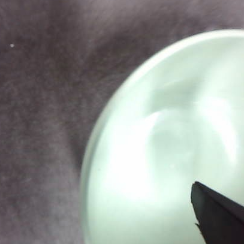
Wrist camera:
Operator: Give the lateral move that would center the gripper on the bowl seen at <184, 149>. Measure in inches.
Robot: right: 2.2 inches
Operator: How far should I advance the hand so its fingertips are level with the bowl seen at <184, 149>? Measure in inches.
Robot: roughly 2.0 inches
